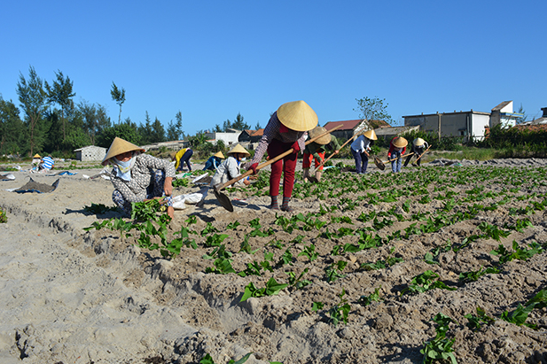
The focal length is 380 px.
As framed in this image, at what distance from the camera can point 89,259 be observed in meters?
4.10

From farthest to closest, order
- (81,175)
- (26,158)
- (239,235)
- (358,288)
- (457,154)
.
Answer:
(26,158)
(457,154)
(81,175)
(239,235)
(358,288)

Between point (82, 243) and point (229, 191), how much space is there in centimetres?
408

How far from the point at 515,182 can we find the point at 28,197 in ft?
38.1

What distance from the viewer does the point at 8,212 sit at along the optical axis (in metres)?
6.96

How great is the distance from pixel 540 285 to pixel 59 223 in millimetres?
5646

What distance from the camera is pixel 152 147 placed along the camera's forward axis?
172ft

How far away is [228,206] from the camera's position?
5566mm

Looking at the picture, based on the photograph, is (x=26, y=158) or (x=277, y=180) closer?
(x=277, y=180)

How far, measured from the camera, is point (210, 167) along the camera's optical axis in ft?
38.8

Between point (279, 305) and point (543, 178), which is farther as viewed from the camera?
point (543, 178)

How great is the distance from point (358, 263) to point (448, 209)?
325 centimetres

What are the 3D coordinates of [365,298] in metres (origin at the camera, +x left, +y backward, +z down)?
(-0.62, -2.55, 0.78)

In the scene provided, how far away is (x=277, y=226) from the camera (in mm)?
4956

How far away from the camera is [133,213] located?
486 cm

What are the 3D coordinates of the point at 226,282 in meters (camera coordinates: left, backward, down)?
(0.36, -2.96, 0.78)

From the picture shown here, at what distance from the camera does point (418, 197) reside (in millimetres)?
7602

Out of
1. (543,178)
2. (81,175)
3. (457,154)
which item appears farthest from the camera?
(457,154)

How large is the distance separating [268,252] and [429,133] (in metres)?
33.3

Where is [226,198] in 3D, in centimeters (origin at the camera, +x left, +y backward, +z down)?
(67, -543, 24)

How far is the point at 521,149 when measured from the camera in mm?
24575

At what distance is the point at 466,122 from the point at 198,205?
130ft

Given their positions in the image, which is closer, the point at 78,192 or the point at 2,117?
the point at 78,192
